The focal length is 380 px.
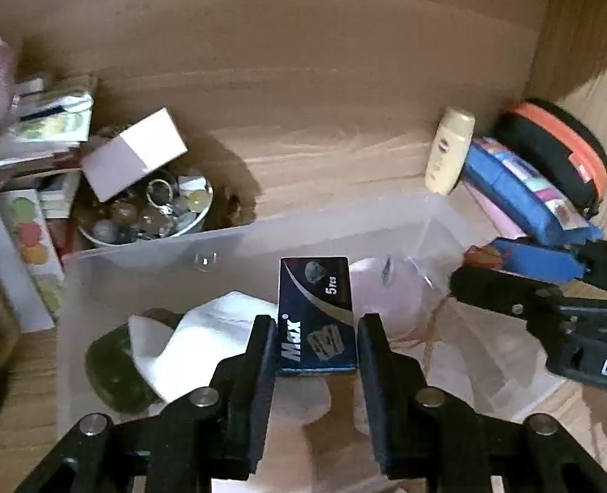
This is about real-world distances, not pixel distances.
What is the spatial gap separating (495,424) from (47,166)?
0.231 meters

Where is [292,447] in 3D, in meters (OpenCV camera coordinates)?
(-0.005, 0.086, 0.144)

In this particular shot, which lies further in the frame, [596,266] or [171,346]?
[596,266]

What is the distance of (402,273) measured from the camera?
0.808ft

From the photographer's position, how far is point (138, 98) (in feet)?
0.871

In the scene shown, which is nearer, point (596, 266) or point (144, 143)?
point (596, 266)

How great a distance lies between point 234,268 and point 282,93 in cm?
16.9

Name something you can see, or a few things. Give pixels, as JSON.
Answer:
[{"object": "clear plastic bin", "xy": [222, 246]}]

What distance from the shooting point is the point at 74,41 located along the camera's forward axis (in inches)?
8.34

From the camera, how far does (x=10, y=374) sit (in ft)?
0.626

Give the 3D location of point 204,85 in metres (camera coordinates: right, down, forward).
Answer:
(-0.083, -0.131, 0.281)

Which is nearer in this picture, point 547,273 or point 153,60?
point 547,273

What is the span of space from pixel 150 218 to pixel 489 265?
0.690 ft

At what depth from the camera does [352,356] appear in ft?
0.393

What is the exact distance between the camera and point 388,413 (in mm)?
74

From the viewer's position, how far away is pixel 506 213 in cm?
35.5

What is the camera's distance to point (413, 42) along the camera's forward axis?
12.61 inches

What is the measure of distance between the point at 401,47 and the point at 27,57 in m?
0.334
